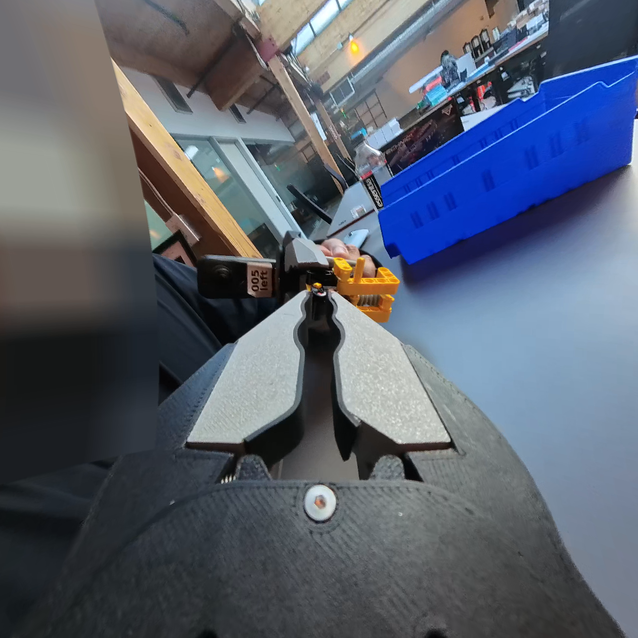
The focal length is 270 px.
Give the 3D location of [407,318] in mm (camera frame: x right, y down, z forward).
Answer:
(108, -1, 327)

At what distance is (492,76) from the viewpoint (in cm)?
327.1

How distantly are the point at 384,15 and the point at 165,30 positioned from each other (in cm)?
403.8

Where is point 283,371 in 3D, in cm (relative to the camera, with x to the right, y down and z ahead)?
(-1.1, 1.7, 8.4)

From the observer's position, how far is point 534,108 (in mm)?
432

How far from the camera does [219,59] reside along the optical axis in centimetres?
412.4

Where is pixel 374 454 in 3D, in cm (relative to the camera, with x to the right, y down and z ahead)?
(1.4, 3.4, 6.8)

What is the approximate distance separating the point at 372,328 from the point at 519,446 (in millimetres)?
137

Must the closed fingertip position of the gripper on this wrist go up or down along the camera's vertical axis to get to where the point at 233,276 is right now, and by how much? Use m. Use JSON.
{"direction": "up", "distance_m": 0.032}

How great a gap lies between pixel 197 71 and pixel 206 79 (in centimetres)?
22.4

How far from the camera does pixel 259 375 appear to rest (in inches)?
3.25

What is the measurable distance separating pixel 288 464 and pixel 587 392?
0.762 ft

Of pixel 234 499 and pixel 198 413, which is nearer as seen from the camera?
pixel 234 499

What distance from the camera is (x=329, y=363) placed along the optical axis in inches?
13.75

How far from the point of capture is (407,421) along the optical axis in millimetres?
69

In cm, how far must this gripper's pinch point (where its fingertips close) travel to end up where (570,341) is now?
18.9

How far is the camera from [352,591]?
4.0cm

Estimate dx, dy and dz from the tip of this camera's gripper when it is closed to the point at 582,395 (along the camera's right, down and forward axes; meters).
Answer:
(0.161, 0.061, 0.011)

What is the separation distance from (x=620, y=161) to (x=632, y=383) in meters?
0.314

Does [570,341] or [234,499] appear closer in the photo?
[234,499]

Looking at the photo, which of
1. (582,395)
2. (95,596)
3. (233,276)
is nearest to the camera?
(95,596)

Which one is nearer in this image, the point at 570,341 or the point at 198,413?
the point at 198,413

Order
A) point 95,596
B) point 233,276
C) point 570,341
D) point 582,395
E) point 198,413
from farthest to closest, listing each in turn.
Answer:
point 233,276
point 570,341
point 582,395
point 198,413
point 95,596

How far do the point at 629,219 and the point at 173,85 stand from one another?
5.321 m

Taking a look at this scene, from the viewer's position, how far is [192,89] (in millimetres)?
3970

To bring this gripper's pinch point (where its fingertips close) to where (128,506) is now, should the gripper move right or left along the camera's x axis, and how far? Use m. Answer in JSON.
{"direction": "left", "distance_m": 0.037}

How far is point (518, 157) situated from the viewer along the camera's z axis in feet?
1.040
